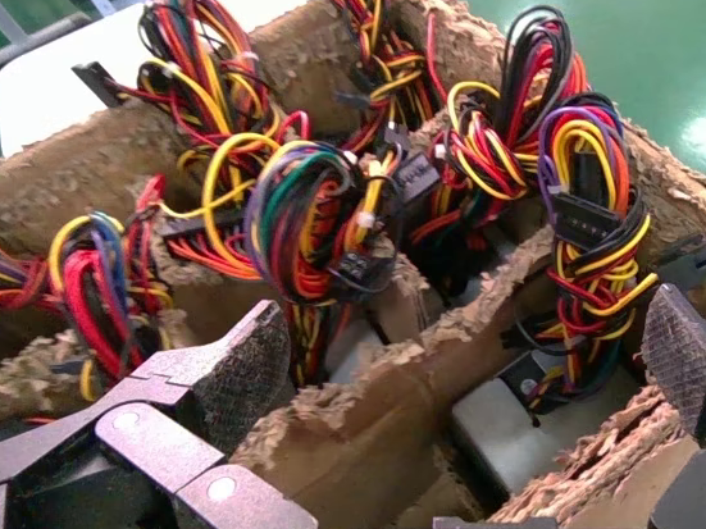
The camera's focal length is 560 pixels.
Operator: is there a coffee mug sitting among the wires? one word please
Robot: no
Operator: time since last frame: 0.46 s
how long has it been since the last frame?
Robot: 0.46 seconds
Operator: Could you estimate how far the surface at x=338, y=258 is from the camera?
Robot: The surface at x=338, y=258 is at a depth of 20.5 centimeters.
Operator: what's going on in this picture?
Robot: a gripper is reaching over a worn cardboard box with dividers, holding metal units with bundles of colourful cables.
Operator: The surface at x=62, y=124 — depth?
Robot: The distance from the camera to the surface at x=62, y=124 comes out to 79.2 centimeters.
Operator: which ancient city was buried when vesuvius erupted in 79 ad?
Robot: pompeii
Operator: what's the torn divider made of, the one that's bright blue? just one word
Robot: brown
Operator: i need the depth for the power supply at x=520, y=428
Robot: The power supply at x=520, y=428 lies at roughly 25.4 centimeters from the camera.
